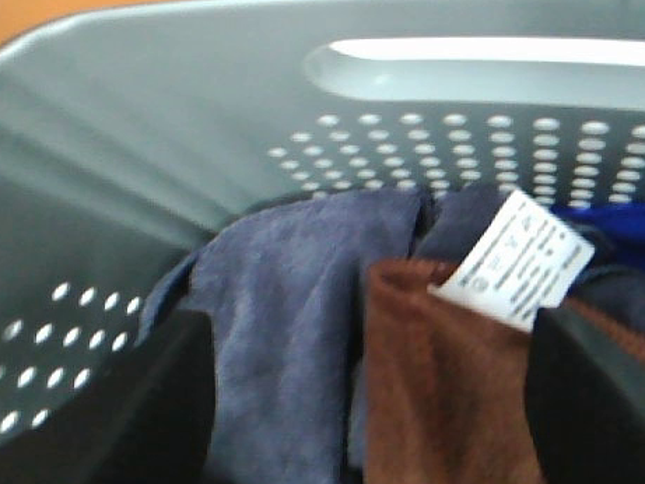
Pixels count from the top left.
Which is farther from the spot the photo was taken from, the white label @ (511, 260) or the spot at (335, 0)? The white label @ (511, 260).
Find the distance between the grey perforated plastic basket @ (135, 140) and the camera. About 16.5 cm.
Range to the spot at (452, 335)? About 16.1 cm.
